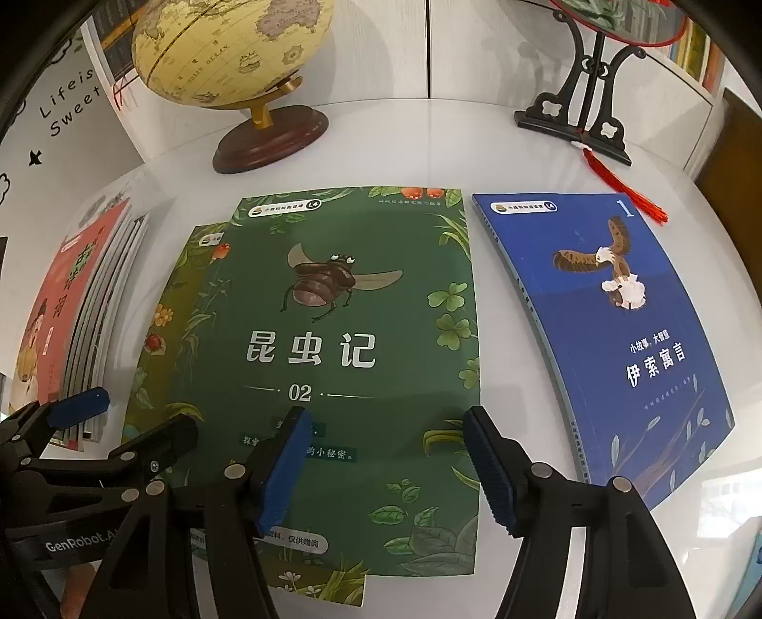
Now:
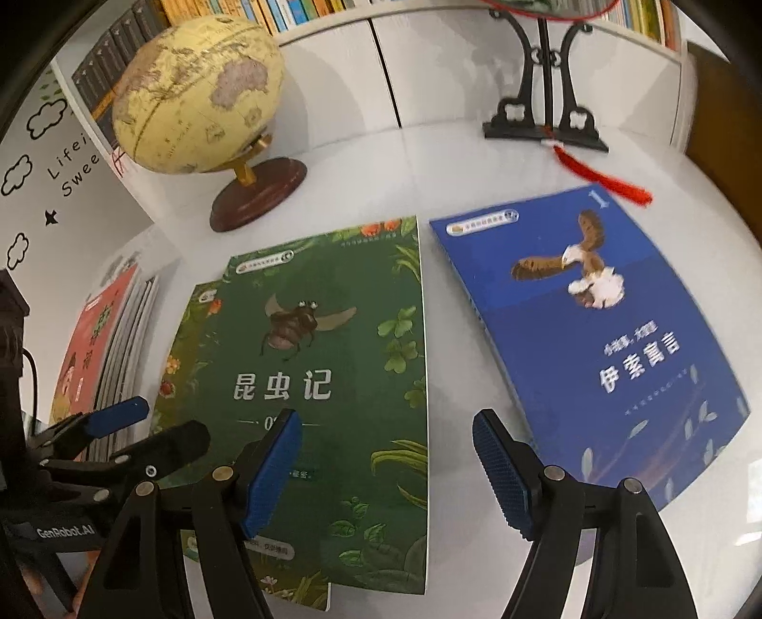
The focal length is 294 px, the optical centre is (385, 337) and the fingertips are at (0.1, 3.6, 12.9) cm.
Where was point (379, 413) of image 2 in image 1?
[432, 389]
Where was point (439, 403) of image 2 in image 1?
[491, 384]
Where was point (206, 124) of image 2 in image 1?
[243, 51]
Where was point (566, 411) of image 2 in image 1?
[601, 400]
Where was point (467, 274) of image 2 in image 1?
[514, 255]
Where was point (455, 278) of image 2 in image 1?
[501, 257]
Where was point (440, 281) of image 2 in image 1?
[486, 258]
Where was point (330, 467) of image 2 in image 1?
[373, 447]
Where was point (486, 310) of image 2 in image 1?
[533, 293]
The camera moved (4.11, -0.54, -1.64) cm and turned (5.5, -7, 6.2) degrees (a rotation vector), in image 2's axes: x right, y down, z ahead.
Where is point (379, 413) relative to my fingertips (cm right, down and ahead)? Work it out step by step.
Same point in image 1: (432, 389)
Lens distortion: small
Corrected for the turn = (432, 389) rotated by (-5.5, 7, -6.2) degrees = (478, 413)
Shift in x = 478 - 379 = 99 px
Pixels from centre = 478 - 385 = 93 px
Depth = (focal length * move right - pixels from centre * move ahead) / shift = (294 * 4.11 - 93 * (-1.64)) / 99 = (1208.34 - (-152.52)) / 99 = 1360.86 / 99 = 13.7 cm
Right of the camera = (x - centre x) * depth / focal length = (379 - 385) * 13.7 / 294 = -0.3 cm
Down from the camera = (y - centre y) * depth / focal length = (413 - 337) * 13.7 / 294 = 3.5 cm
Offset = (right, down, depth) - fingertips = (-0.3, 3.5, 13.7) - (0.1, 3.6, 12.9) = (-0.4, -0.1, 0.8) cm
If I closed now, would that point be between the fingertips? maybe
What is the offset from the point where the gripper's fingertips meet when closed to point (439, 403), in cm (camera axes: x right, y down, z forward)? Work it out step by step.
Same point in image 1: (491, 384)
Lens distortion: small
Corrected for the turn = (491, 384) rotated by (-5.5, 7, -6.2) degrees = (543, 402)
Shift in x = 543 - 439 = 104 px
Pixels from centre = 543 - 385 = 158 px
Depth = (focal length * move right - pixels from centre * move ahead) / shift = (294 * 4.11 - 158 * (-1.64)) / 104 = (1208.34 - (-259.12)) / 104 = 1467.46 / 104 = 14.1 cm
Right of the camera = (x - centre x) * depth / focal length = (439 - 385) * 14.1 / 294 = 2.6 cm
Down from the camera = (y - centre y) * depth / focal length = (403 - 337) * 14.1 / 294 = 3.2 cm
Offset = (right, down, depth) - fingertips = (2.6, 3.2, 14.1) - (0.1, 3.6, 12.9) = (2.5, -0.4, 1.2) cm
If I closed now, would that point be between the fingertips? maybe
